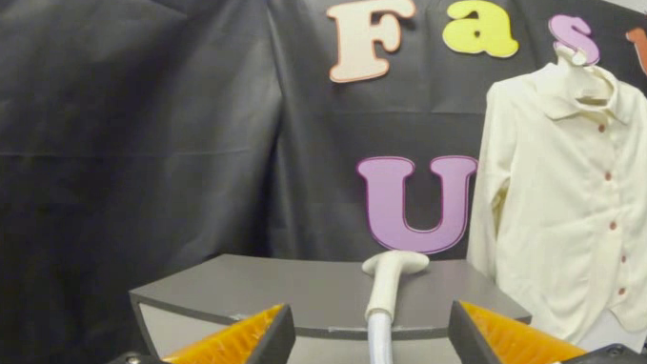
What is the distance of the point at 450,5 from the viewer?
2.509 feet

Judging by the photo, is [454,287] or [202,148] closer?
[454,287]

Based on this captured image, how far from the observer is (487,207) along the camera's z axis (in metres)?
0.421

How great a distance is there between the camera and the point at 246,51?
79.2 cm

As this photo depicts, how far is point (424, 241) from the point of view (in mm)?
773

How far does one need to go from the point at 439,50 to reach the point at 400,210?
52.6 cm

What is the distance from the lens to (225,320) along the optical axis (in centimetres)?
32.2

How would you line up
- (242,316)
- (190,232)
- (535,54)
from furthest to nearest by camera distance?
(535,54), (190,232), (242,316)

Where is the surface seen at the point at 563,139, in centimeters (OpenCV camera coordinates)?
(38.9, -8.1, 39.7)

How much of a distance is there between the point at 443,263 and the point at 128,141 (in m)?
0.670

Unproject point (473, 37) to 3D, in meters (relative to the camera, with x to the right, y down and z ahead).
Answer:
(0.415, -0.486, 0.737)

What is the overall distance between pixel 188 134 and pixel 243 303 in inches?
17.60

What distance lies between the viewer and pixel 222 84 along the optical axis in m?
0.722

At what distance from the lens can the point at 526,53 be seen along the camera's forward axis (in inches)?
27.67

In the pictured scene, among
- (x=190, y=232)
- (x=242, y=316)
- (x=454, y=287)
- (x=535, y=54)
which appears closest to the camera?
(x=242, y=316)

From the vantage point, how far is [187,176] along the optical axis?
63.3cm

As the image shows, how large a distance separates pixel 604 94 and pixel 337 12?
775 millimetres

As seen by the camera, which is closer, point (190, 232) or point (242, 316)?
point (242, 316)

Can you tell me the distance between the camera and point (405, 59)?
0.784 m

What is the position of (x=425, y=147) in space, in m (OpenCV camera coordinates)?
(0.260, -0.103, 0.767)

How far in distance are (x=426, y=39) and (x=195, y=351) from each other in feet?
3.055

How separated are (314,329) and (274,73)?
753 millimetres

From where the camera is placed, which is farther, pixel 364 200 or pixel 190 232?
pixel 364 200
